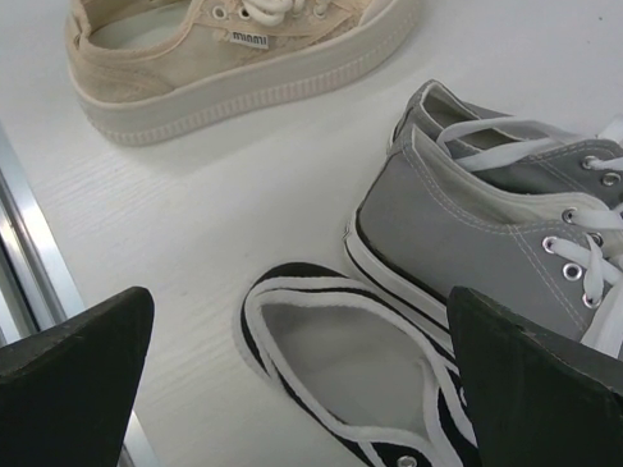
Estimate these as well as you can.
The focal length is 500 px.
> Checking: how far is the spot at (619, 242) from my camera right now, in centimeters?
24.1 cm.
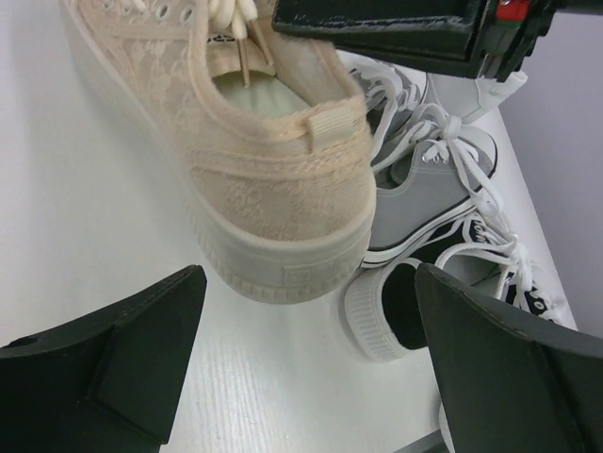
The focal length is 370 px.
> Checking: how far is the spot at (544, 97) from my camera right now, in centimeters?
58.3 cm.
